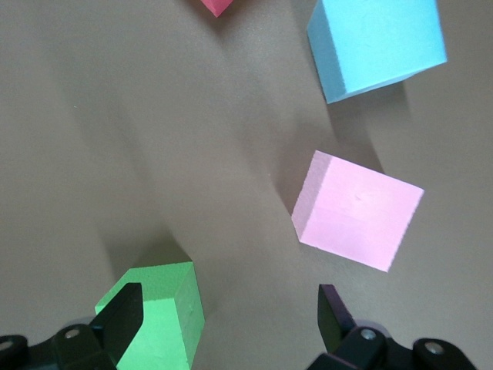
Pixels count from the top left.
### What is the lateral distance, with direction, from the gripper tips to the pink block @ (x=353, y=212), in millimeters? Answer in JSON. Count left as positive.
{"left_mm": -77}

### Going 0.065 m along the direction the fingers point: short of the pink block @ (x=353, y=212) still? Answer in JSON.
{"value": false}

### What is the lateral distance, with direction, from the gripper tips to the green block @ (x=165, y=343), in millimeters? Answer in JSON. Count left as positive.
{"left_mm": 51}

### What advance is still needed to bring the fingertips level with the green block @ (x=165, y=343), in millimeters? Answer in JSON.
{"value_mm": 47}

